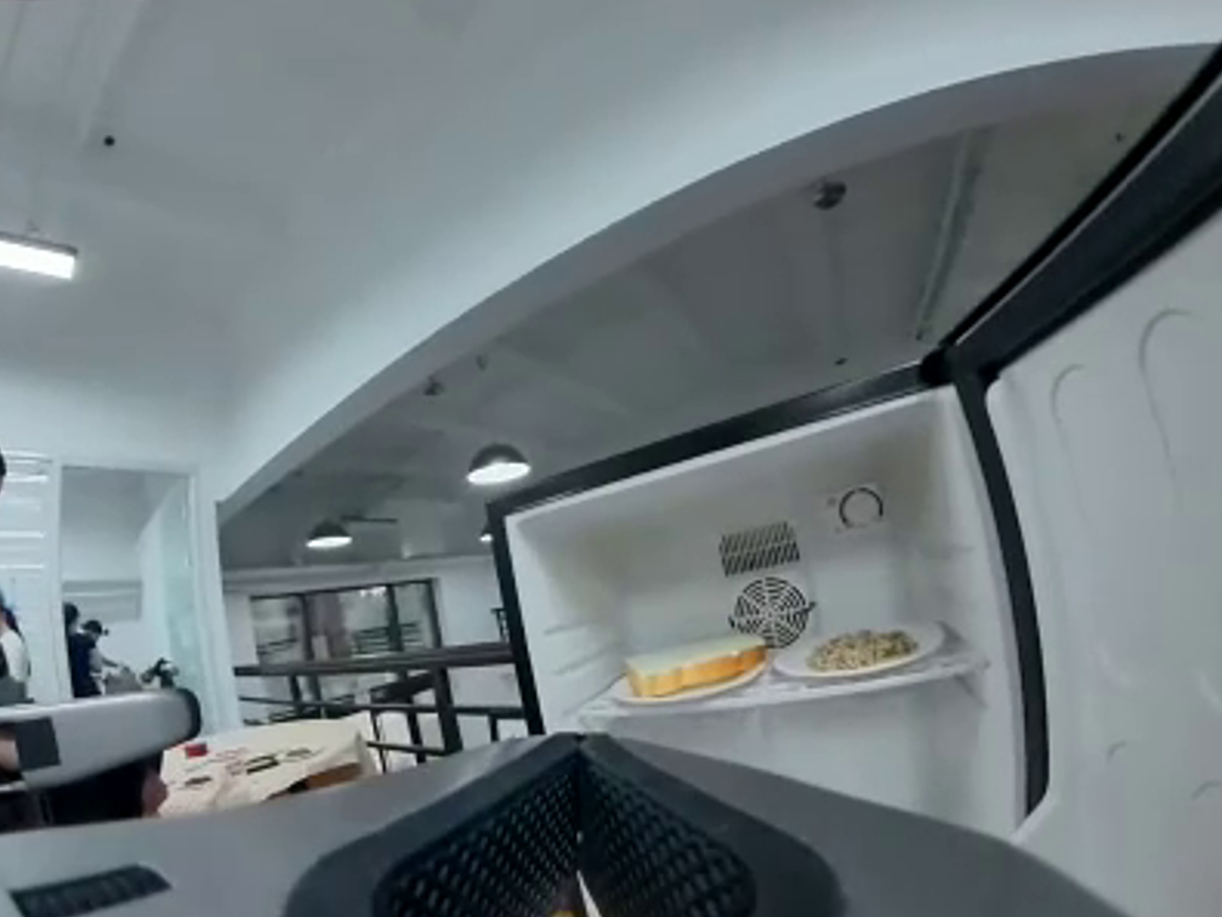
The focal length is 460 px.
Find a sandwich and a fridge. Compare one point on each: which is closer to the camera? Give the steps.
Sandwich: at (695, 671), depth ≈ 39.4 cm
Fridge: at (831, 575), depth ≈ 47.6 cm
Comparison: 39.4 < 47.6
Closer: sandwich
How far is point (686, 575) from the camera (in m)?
0.554
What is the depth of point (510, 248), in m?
1.501
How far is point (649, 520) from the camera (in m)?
0.511
